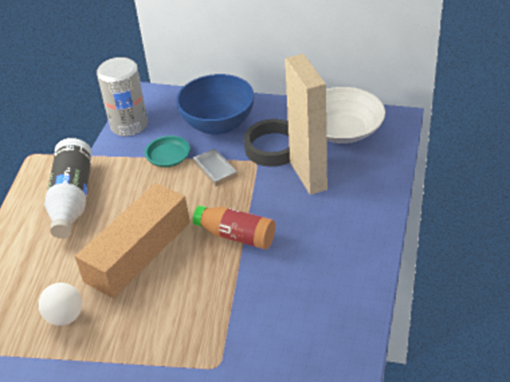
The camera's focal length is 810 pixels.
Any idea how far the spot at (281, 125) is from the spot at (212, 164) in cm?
About 13.5 cm

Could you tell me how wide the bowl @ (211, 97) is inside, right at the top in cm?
About 12.3 cm

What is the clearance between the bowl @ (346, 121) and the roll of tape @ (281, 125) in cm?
About 1.2 cm

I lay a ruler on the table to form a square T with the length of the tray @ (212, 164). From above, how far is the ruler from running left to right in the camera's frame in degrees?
About 28°

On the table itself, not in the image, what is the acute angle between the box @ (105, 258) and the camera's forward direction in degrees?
About 39°

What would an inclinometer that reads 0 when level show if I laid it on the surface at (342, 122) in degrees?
About 0°

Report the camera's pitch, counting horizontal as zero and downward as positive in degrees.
About 43°

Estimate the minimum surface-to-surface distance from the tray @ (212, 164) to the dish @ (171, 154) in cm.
About 1.1 cm

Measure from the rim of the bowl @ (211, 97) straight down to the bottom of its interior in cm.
About 5.7 cm

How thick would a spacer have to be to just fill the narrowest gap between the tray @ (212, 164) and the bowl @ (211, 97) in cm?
About 2.7 cm

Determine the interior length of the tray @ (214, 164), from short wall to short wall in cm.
About 6.4 cm

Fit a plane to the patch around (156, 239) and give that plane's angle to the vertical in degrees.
About 0°

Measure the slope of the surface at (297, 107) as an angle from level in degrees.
About 90°

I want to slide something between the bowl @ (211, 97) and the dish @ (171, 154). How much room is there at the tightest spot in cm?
About 2.4 cm

